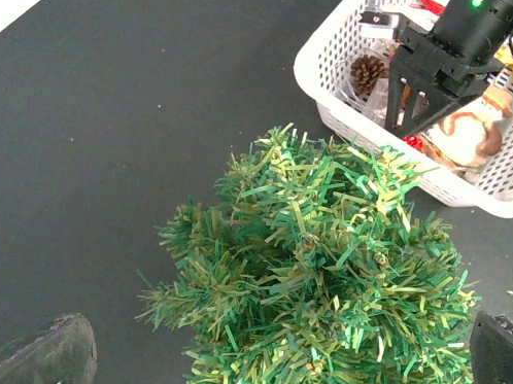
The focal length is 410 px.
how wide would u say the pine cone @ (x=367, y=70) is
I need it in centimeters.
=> 4.4 cm
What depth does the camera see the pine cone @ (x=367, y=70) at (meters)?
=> 0.477 m
